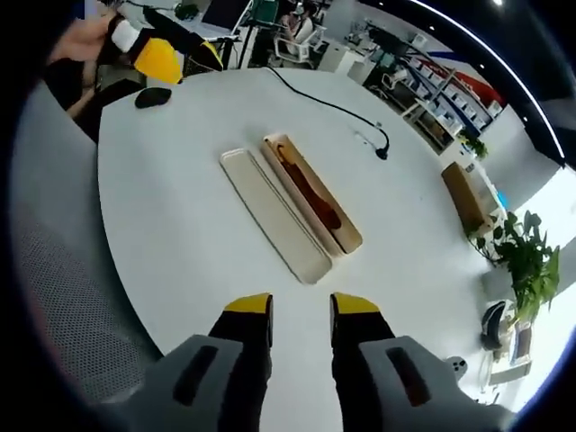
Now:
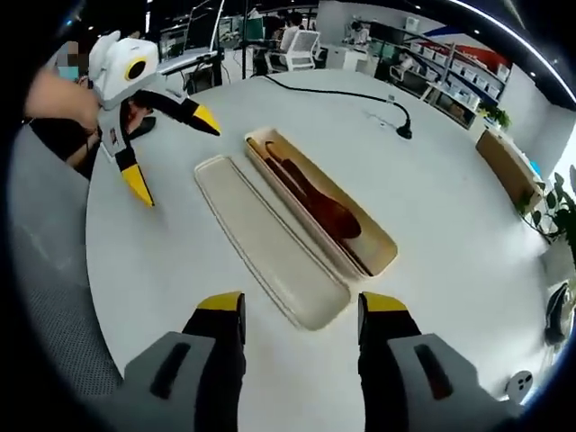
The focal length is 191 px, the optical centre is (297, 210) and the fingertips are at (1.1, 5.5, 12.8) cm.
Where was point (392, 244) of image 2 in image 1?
[360, 237]
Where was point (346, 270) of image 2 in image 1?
[330, 248]
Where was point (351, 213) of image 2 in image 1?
[335, 213]
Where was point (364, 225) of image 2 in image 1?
[343, 221]
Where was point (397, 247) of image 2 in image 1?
[362, 239]
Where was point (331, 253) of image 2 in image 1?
[320, 234]
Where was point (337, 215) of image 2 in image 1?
[326, 211]
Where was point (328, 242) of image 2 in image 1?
[319, 226]
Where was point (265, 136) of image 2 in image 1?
[278, 139]
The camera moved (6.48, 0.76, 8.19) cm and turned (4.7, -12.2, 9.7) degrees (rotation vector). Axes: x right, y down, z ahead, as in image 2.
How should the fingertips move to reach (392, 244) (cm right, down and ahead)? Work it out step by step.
In image 1: (360, 237)
Lens distortion: too large to triangulate
Depth by eye ≈ 15.8 cm
Right of the camera ≈ 8.7 cm
Down from the camera ≈ 3.1 cm
Offset = (right, down, depth) - fingertips = (8.7, 3.1, 15.8) - (1.1, 5.5, 12.8) = (7.6, -2.4, 3.0) cm
Between the fingers? no
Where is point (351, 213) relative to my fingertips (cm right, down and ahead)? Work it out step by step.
In image 1: (335, 213)
Lens distortion: small
With the camera's turn undone = (335, 213) rotated by (-4.7, 12.2, -9.7) degrees = (381, 219)
Shift in x = 381 - 351 = 30 px
Pixels from centre = 381 - 297 = 84 px
Depth = (focal length × move right - pixels from centre × move ahead) / shift = (191 × 6.48 - 84 × 8.19) / 30 = (1237.68 - 687.96) / 30 = 549.72 / 30 = 18.3 cm
Right of the camera = (x - centre x) × depth / focal length = (351 - 297) × 18.3 / 191 = 5.2 cm
Down from the camera = (y - centre y) × depth / focal length = (213 - 210) × 18.3 / 191 = 0.3 cm
Offset = (right, down, depth) - fingertips = (5.2, 0.3, 18.3) - (1.1, 5.5, 12.8) = (4.1, -5.2, 5.5) cm
Between the fingers? no
